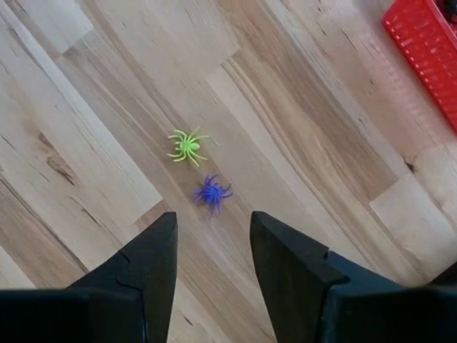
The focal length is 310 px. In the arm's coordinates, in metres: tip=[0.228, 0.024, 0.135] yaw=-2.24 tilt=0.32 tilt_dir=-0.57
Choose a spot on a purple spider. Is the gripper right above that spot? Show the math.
Purple spider: at (212, 193)
Spot straight below the gripper: (207, 187)
Error right in the picture ≈ 0.004 m
Error up in the picture ≈ -0.005 m
Picture right, in the arm's axes = (cos(yaw), sin(yaw)) = (cos(-2.24), sin(-2.24)) = (-0.620, -0.784)
Picture up, in the arm's axes = (-sin(yaw), cos(yaw)) = (0.784, -0.620)
Move = error right × picture right + error up × picture up = 0.004 × (-0.620, -0.784) + (-0.005) × (0.784, -0.620) = (-0.006, 0.000) m
New position = tip + move = (0.228, 0.024) + (-0.006, 0.000) = (0.222, 0.024) m
Distance to move = √((-0.006)² + 0.000²) = 0.006 m
Lined up (within 0.02 m)? 0.006 < 0.02, so yes
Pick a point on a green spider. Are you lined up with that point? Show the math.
Green spider: at (187, 144)
Spot straight below the gripper: (207, 187)
Error right in the picture ≈ -0.018 m
Error up in the picture ≈ 0.036 m
Picture right, in the arm's axes = (cos(yaw), sin(yaw)) = (cos(-2.24), sin(-2.24)) = (-0.620, -0.784)
Picture up, in the arm's axes = (-sin(yaw), cos(yaw)) = (0.784, -0.620)
Move = error right × picture right + error up × picture up = -0.018 × (-0.620, -0.784) + 0.036 × (0.784, -0.620) = (0.039, -0.008) m
New position = tip + move = (0.228, 0.024) + (0.039, -0.008) = (0.267, 0.016) m
Distance to move = √(0.039² + (-0.008)²) = 0.040 m
Lined up (within 0.02 m)? 0.040 ≥ 0.02, so no
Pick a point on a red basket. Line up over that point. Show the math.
Red basket: at (441, 46)
Spot straight below the gripper: (207, 187)
Error right in the picture ≈ 0.160 m
Error up in the picture ≈ 0.104 m
Picture right, in the arm's axes = (cos(yaw), sin(yaw)) = (cos(-2.24), sin(-2.24)) = (-0.620, -0.784)
Picture up, in the arm's axes = (-sin(yaw), cos(yaw)) = (0.784, -0.620)
Move = error right × picture right + error up × picture up = 0.160 × (-0.620, -0.784) + 0.104 × (0.784, -0.620) = (-0.018, -0.190) m
New position = tip + move = (0.228, 0.024) + (-0.018, -0.190) = (0.210, -0.166) m
Distance to move = √((-0.018)² + (-0.190)²) = 0.191 m
Lined up before moving (within 0.02 m)? 0.191 ≥ 0.02, so no
